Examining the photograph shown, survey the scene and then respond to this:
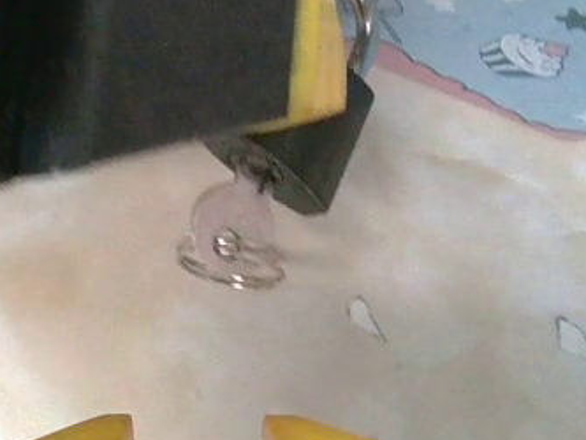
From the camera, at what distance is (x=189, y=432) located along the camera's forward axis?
0.517ft

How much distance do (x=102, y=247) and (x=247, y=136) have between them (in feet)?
0.205

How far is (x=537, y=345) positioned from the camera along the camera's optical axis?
177 millimetres

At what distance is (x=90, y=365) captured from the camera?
156 millimetres

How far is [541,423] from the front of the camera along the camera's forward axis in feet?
0.569

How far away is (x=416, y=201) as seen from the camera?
0.586ft

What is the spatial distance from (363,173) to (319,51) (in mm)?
80

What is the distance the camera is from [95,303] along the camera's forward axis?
15.9 cm

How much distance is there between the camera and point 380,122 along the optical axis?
18.1 cm

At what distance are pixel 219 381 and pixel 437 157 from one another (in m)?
0.078

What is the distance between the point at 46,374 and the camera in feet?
0.504

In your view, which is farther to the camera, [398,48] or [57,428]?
[398,48]

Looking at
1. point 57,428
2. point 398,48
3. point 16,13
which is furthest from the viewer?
point 398,48

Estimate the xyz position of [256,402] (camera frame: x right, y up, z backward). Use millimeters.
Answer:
(-9, -42, -162)

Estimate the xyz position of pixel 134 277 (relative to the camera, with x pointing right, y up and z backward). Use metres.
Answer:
(-0.038, -0.014, -0.162)

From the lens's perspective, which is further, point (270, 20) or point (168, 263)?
point (168, 263)

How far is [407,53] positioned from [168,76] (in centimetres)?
10.8

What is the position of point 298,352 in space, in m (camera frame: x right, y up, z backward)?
(0.001, -0.031, -0.166)

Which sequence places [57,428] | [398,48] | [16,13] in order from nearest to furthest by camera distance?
[16,13]
[57,428]
[398,48]

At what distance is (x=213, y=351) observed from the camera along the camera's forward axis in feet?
0.532

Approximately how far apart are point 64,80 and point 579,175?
15.2 cm

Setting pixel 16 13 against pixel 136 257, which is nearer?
pixel 16 13

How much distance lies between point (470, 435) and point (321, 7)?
0.369 feet
